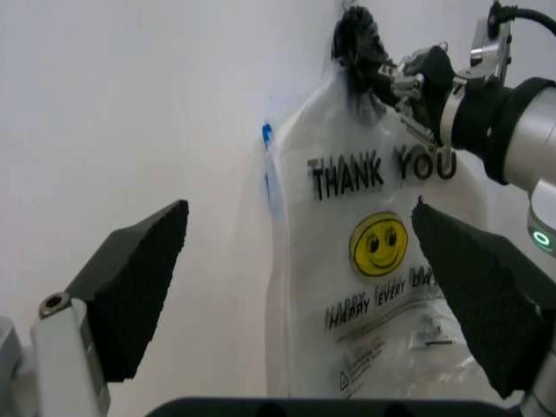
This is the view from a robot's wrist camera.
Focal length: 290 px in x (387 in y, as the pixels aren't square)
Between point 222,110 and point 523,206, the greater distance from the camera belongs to point 523,206.
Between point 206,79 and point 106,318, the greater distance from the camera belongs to point 206,79.
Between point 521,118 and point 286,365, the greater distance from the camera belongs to point 286,365.
